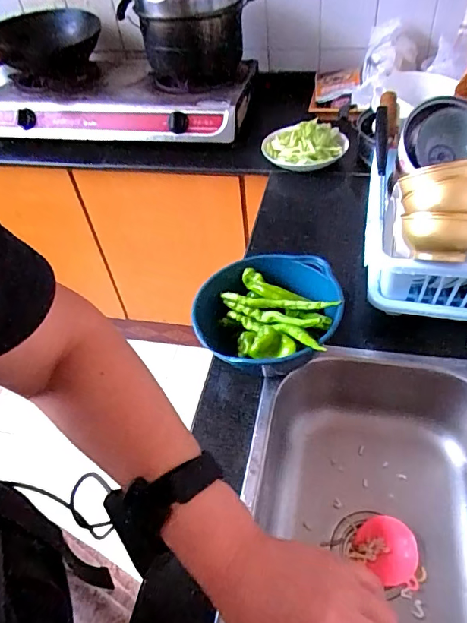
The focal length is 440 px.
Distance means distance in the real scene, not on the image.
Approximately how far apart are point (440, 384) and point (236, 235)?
85.4cm

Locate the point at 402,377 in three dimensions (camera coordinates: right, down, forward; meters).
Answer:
(0.256, 0.101, 0.660)

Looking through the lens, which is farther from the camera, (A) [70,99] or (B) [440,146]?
(A) [70,99]

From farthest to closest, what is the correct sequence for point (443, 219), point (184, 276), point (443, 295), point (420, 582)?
point (184, 276)
point (443, 295)
point (420, 582)
point (443, 219)

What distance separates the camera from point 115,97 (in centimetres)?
137.9

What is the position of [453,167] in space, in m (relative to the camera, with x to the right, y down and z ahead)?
(0.251, -0.164, 0.492)

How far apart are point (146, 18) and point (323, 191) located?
663 millimetres

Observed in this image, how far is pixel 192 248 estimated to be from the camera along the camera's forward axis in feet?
4.87

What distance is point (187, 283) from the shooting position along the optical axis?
1599mm

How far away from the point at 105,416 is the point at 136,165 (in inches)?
41.09

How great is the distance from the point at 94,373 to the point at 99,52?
170.0 cm

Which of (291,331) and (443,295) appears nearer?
(291,331)

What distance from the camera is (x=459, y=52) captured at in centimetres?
101.8

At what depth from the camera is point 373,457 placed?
0.70 metres

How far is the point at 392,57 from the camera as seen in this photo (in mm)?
1160

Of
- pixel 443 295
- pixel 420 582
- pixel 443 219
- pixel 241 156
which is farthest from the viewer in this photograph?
pixel 241 156

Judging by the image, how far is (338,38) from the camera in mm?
1637

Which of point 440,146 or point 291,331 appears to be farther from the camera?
point 440,146

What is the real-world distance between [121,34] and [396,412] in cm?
156.5

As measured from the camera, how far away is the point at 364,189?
1045mm

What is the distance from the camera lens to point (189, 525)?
31.7 centimetres

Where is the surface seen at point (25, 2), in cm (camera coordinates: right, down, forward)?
(-73.1, -108.7, 158.8)

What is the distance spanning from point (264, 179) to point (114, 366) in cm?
90.2
